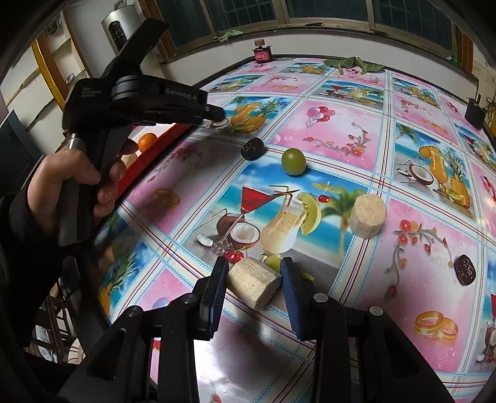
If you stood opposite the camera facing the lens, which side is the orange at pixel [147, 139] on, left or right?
Right.
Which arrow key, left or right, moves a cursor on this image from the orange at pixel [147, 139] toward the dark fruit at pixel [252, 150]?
Right.
